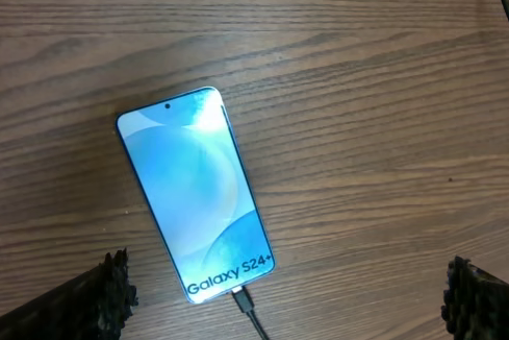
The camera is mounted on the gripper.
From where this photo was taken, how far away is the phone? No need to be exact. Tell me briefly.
24 centimeters, roughly.

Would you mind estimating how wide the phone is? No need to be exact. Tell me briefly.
Just about 7 centimeters.

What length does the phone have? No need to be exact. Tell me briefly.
Maybe 16 centimeters.

